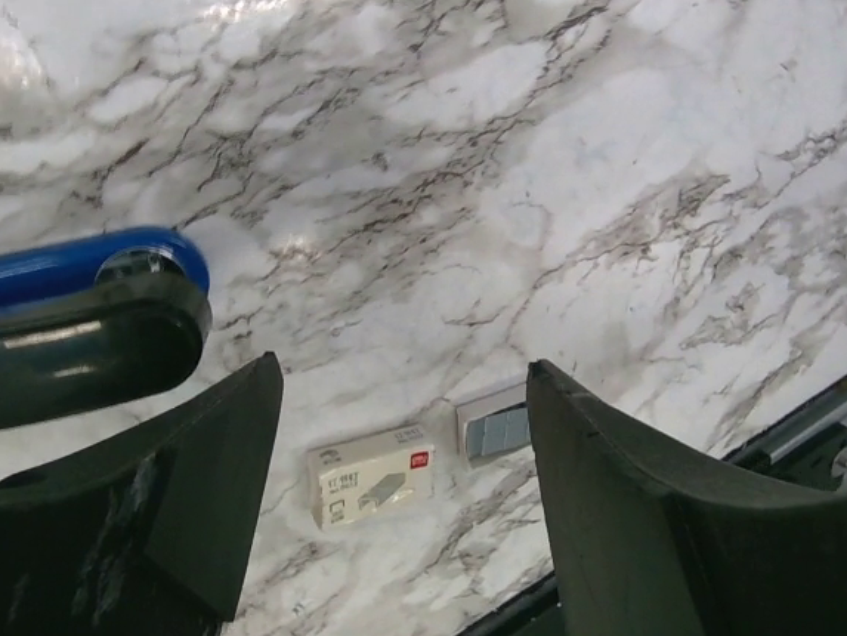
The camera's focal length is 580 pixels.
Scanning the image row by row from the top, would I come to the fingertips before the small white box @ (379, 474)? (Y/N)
Y
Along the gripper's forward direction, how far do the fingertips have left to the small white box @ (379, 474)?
approx. 0.020 m
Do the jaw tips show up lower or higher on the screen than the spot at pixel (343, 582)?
higher
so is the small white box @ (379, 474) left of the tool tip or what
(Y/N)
Y
